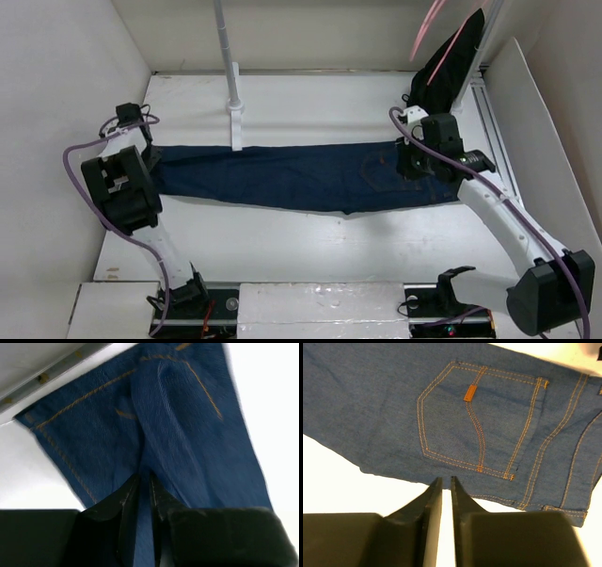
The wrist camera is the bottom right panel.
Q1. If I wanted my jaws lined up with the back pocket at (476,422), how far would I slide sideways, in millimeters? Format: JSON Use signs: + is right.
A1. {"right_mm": 35}

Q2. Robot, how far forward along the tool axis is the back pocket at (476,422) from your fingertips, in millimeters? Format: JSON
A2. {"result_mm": 107}

